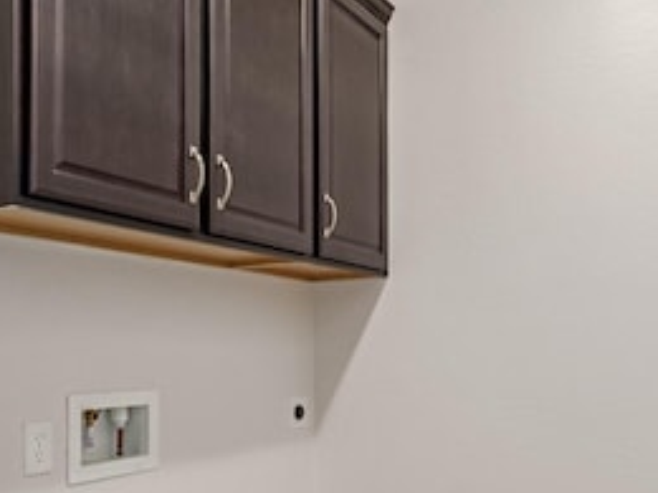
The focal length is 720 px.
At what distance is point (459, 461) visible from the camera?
2.31 m

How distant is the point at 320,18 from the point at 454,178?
26.4 inches

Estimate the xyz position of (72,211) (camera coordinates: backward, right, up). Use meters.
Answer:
(-1.32, -0.48, 0.06)

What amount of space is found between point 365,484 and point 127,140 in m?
1.55

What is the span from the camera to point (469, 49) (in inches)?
97.4

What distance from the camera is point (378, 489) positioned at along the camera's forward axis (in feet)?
8.00

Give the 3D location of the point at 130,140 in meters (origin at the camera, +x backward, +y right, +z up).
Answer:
(-1.44, -0.40, 0.21)

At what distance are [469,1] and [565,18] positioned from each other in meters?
0.32

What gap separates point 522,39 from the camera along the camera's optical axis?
7.83ft

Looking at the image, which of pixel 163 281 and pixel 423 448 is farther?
pixel 423 448

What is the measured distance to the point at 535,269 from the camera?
228 centimetres

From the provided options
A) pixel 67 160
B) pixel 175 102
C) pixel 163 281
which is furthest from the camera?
pixel 163 281

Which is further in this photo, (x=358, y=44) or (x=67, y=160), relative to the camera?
(x=358, y=44)

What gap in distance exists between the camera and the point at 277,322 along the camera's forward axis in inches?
95.5

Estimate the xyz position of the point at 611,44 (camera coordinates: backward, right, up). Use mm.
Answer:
(-2262, 793, 564)

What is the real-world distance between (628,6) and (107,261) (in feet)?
5.36

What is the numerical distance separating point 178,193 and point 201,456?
2.80ft

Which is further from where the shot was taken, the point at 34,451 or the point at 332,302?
the point at 332,302

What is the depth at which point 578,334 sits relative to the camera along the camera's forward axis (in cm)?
220

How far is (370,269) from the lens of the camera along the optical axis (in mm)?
2378

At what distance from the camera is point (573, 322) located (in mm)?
2206

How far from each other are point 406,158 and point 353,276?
0.44 meters

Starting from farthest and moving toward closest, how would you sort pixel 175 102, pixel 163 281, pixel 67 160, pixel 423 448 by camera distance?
pixel 423 448
pixel 163 281
pixel 175 102
pixel 67 160
